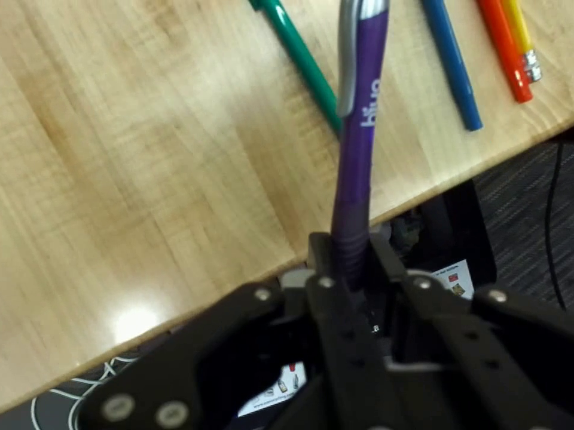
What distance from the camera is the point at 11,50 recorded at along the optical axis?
0.611 feet

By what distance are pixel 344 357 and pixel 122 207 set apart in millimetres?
147

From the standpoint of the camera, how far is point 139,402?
0.081m

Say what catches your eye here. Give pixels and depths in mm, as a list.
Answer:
- green pen [305, 63]: 199 mm
- red-orange pen [505, 51]: 216 mm
- yellow pencil [518, 27]: 213 mm
- blue pen [452, 65]: 213 mm
- purple pen [363, 137]: 142 mm

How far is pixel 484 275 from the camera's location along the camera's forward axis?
793mm

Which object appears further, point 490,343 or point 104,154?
point 104,154

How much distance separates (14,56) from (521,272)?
4.897ft

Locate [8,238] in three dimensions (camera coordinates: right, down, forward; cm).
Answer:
(-12.8, 1.1, 19.7)

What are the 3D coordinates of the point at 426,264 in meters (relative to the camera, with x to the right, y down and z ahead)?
(0.251, 0.089, 0.803)

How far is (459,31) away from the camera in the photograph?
21.6 centimetres

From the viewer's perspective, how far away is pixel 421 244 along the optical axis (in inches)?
32.80

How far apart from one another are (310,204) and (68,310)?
0.418 feet

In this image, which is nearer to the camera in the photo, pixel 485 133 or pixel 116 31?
pixel 116 31

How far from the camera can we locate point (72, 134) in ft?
0.638

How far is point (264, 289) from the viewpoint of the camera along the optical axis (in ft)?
0.390

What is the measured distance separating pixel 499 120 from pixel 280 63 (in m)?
0.115

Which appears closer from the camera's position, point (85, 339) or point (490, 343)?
point (490, 343)

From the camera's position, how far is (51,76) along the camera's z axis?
0.622ft
